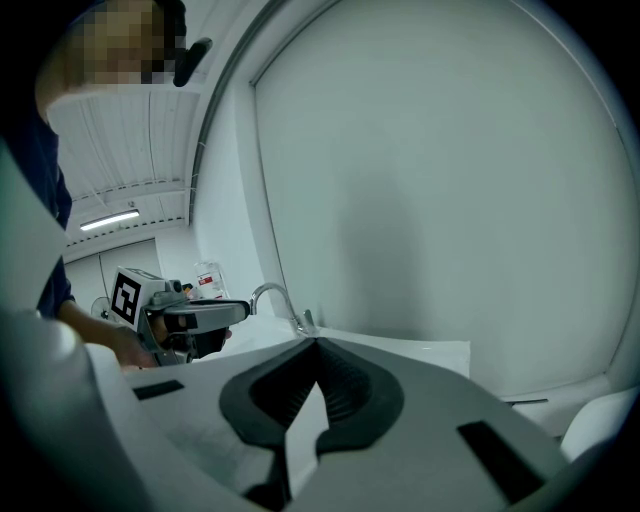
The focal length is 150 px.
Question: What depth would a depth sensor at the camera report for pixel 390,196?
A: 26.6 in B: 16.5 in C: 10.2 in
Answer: B

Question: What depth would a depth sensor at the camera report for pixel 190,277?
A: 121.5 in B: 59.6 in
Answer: A

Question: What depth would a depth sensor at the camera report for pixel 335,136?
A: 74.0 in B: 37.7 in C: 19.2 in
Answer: C

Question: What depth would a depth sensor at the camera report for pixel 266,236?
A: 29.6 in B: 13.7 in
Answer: A

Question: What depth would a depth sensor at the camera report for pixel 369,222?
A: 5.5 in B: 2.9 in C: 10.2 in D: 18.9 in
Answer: D

